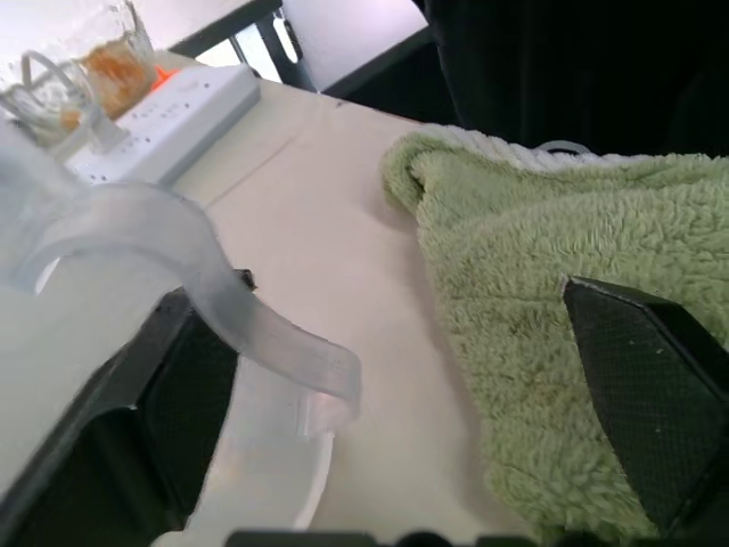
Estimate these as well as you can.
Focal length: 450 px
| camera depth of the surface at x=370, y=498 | 13.4cm |
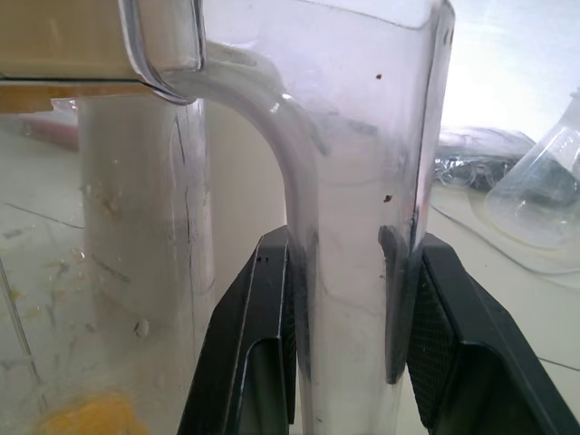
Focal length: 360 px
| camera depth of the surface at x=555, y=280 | 35.1cm |
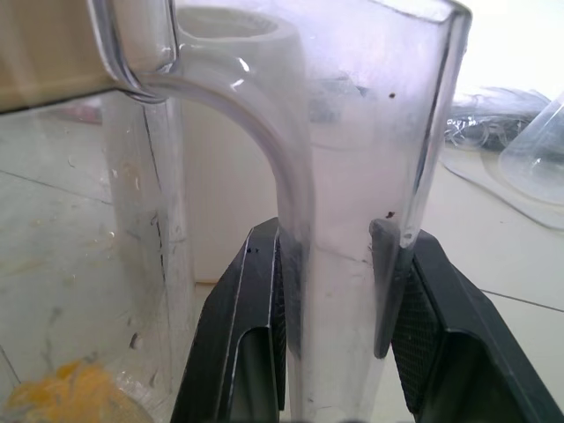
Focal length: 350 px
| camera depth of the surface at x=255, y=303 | 6.3cm |
